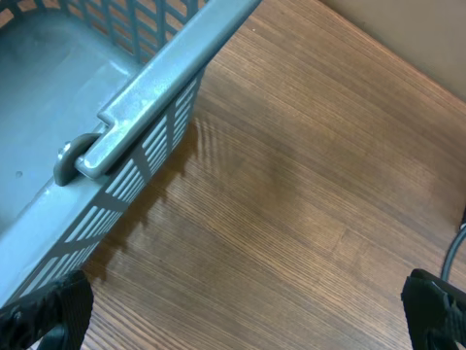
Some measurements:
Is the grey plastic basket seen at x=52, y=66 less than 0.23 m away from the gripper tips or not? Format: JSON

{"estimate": false}

